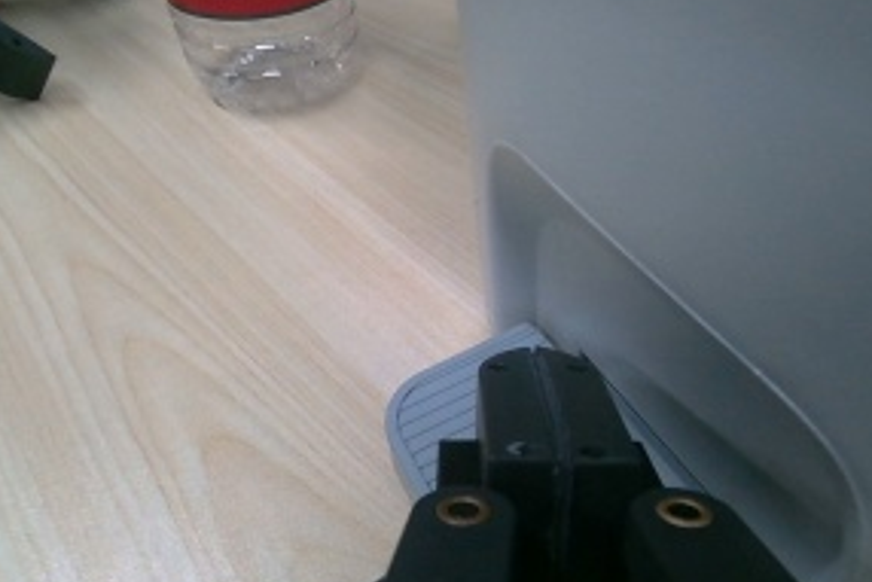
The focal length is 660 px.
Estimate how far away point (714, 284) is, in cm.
6.5
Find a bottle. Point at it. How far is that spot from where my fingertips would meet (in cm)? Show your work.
Where the fingertips would meet: at (517, 404), depth ≈ 11.2 cm
Bottle: at (266, 38), depth ≈ 22.5 cm
Forward = object depth - fingertip depth = 22.5 - 11.2 = 11.3 cm
Right of the fingertips ≈ -7.6 cm
Down from the fingertips ≈ -11.7 cm
Distance = √(forward² + right² + down²) = √(11.3² + (-7.6)² + (-11.7)²) = 18.0 cm
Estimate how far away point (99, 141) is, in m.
0.231
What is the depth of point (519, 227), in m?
0.110
